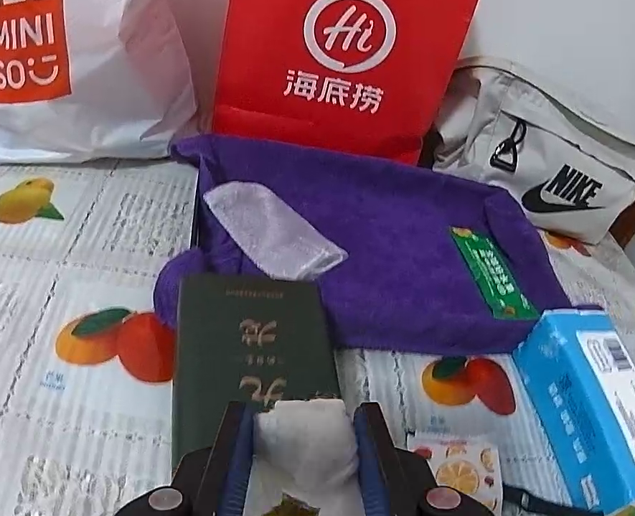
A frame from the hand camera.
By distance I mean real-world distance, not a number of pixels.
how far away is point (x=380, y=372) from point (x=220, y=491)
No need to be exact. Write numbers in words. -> nine inches
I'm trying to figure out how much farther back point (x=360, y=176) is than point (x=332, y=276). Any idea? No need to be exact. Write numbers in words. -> four inches
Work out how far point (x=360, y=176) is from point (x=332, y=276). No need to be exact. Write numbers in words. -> six inches
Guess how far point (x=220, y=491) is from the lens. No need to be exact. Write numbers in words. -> three inches
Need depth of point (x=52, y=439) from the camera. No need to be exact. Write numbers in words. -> eight inches
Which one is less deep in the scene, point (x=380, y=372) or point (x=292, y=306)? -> point (x=292, y=306)
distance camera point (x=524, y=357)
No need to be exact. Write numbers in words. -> twelve inches
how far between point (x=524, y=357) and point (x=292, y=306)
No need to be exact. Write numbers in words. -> eight inches
